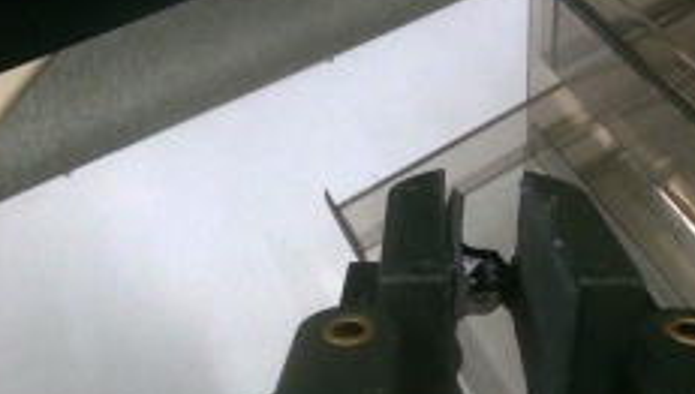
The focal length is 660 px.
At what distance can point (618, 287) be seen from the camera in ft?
0.23

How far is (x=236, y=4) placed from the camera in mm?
1358

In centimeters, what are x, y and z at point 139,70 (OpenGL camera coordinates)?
(-39.6, 24.4, -131.0)

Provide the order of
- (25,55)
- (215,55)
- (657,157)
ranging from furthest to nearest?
(215,55) > (25,55) > (657,157)

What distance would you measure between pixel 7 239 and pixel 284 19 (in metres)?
1.08

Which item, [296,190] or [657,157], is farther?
[296,190]

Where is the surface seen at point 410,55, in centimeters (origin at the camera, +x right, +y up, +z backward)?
(3.0, 6.5, -30.1)

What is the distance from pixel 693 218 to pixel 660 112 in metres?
0.03

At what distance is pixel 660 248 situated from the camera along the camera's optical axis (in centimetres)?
16.2

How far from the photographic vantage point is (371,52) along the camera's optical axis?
306 mm

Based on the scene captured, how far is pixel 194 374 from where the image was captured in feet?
0.77

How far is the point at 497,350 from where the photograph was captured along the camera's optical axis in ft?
0.70

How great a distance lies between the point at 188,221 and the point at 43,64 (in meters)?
1.25

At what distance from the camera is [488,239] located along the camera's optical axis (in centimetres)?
23.0

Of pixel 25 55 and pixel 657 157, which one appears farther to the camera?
pixel 25 55

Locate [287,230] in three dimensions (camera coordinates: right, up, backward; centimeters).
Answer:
(-2.3, -1.3, -25.9)

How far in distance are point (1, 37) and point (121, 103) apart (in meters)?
0.22

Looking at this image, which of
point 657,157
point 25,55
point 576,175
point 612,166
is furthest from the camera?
point 25,55

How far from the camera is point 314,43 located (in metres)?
1.26

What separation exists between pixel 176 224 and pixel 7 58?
107.2cm

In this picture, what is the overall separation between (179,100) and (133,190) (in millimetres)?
1001

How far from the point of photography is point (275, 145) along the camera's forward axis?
0.936 ft
